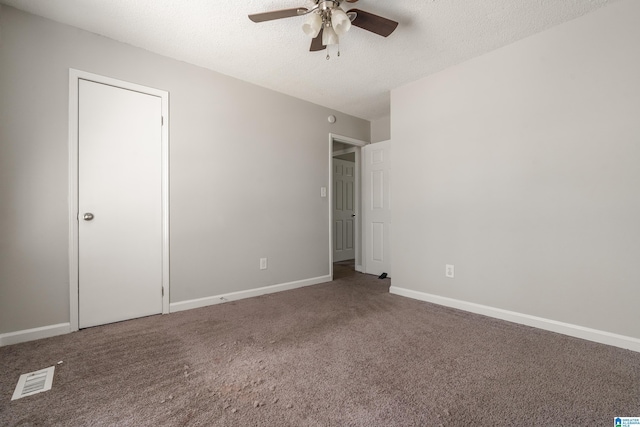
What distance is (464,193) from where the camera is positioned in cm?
280

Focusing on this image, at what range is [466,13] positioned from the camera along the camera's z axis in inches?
82.4

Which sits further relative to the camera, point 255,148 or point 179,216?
point 255,148

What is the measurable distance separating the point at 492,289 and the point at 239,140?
2.90 m

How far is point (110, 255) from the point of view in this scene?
2.43m

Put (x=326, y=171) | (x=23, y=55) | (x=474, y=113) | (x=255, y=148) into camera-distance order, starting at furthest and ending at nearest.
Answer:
(x=326, y=171)
(x=255, y=148)
(x=474, y=113)
(x=23, y=55)

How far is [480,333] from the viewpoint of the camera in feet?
7.22

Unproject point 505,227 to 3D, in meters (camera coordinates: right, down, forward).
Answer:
(1.62, 0.12, 2.52)

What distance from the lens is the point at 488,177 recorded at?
263 cm

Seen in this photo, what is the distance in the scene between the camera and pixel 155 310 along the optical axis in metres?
2.64

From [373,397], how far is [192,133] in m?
2.69

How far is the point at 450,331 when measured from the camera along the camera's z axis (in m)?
2.24

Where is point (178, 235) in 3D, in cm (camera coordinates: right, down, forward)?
(-135, 21, 276)

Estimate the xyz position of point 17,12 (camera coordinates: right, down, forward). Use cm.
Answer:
(-218, -145, 208)

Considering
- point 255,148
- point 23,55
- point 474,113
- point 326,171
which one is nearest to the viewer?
point 23,55

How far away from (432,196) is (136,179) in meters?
2.85

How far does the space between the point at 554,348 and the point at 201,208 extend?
10.1ft

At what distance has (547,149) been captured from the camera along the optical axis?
2291 millimetres

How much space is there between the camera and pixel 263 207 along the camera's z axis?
3.36 meters

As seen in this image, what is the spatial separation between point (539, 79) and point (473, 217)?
4.03 ft

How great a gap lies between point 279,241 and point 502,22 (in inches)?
114

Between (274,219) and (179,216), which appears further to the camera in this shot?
(274,219)
